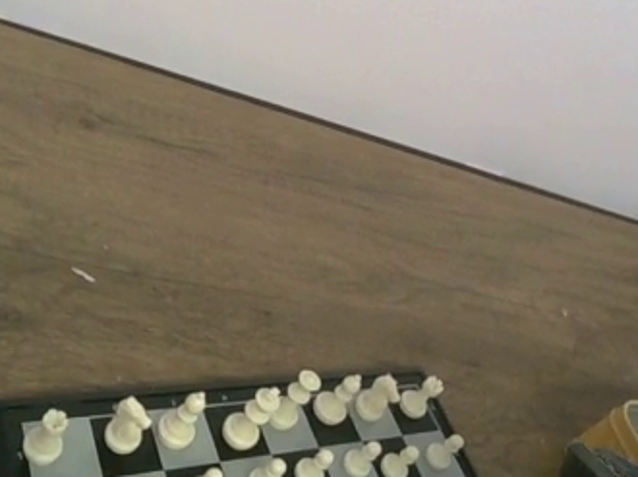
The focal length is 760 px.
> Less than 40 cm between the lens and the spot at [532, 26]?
No
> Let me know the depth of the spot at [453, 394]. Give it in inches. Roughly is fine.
From the viewpoint of this photo, the spot at [453, 394] is 21 in away.
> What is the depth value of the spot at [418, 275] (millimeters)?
From the lens, the spot at [418, 275] is about 610 mm away.
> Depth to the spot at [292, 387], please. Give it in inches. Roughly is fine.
From the lens, the spot at [292, 387] is about 16 in away.
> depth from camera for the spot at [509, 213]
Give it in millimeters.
Along the camera's viewing axis, the spot at [509, 213] is 755 mm out.
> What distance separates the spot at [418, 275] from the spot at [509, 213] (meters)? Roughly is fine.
Going straight from the spot at [418, 275] to the spot at [509, 213] covers 0.19 m.
